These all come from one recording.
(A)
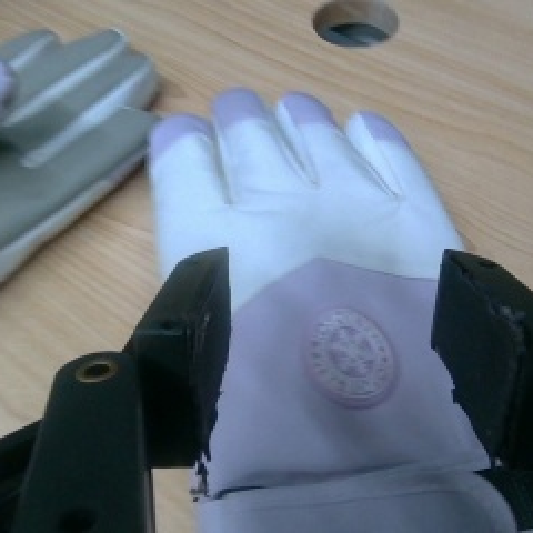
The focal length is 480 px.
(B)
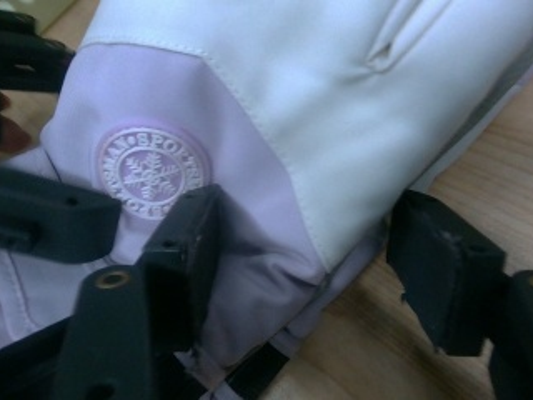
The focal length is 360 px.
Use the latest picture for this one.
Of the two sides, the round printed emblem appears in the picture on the left.
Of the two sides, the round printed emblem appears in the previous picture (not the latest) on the right.
